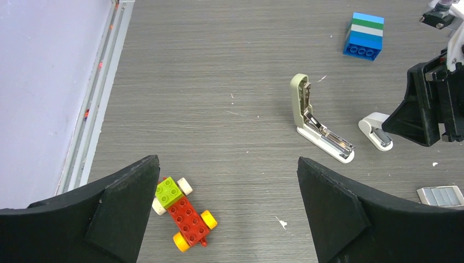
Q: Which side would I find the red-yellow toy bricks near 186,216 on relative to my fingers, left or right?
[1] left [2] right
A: 1
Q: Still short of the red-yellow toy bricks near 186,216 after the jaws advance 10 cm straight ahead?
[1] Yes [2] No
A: 2
